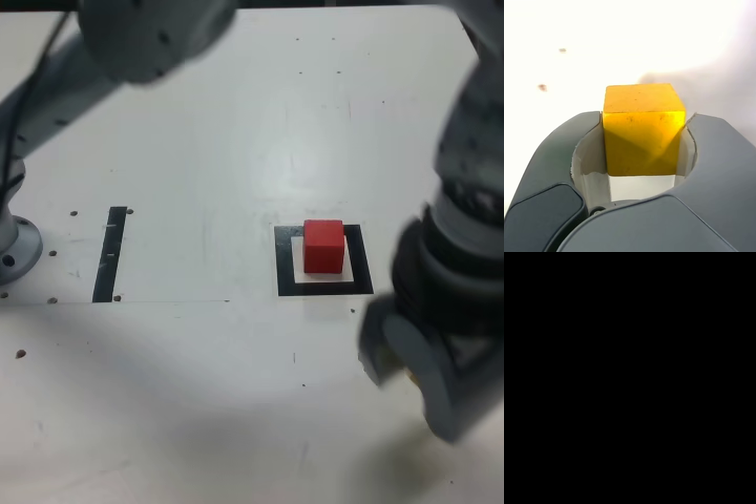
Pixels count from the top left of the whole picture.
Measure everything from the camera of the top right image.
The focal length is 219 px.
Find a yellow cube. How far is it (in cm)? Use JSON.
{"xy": [643, 127], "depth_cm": 10.1}
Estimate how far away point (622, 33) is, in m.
0.172
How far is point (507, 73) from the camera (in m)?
0.199
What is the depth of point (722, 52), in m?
0.170
